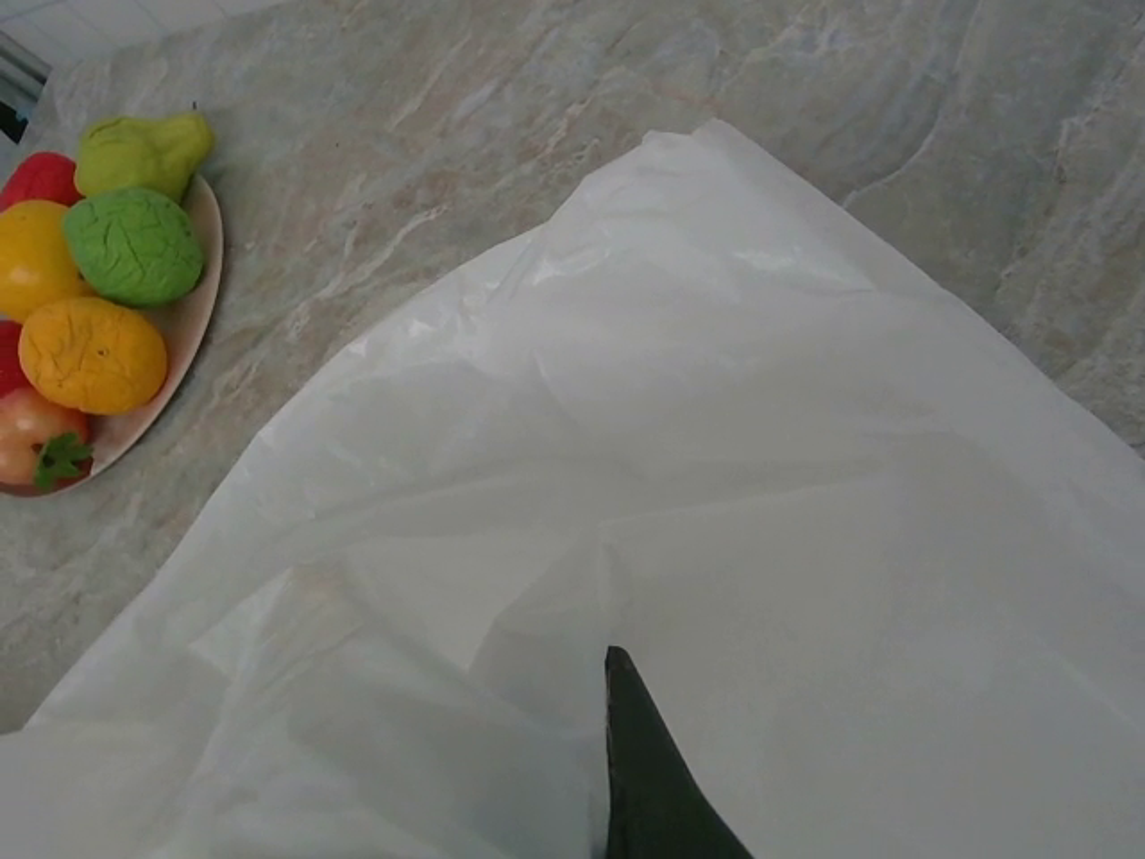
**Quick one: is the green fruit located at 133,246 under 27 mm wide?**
no

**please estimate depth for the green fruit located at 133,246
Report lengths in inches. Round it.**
That's 16 in.

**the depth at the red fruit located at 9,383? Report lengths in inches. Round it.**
Roughly 17 in from the viewpoint.

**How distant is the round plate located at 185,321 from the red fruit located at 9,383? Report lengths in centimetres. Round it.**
Close to 11 cm.

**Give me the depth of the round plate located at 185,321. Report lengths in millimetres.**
Around 435 mm.

